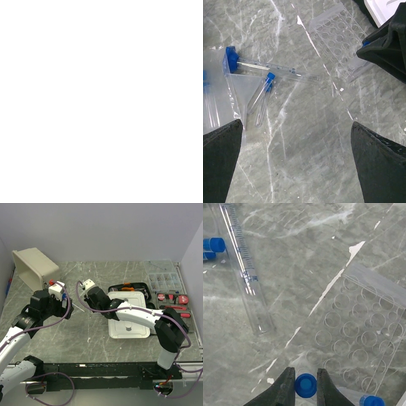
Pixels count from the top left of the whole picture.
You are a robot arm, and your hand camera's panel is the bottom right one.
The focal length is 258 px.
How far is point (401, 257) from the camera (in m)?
0.279
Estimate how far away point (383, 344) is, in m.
0.270
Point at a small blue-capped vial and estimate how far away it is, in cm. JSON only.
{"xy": [305, 385], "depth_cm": 13.7}
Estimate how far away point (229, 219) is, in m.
0.243
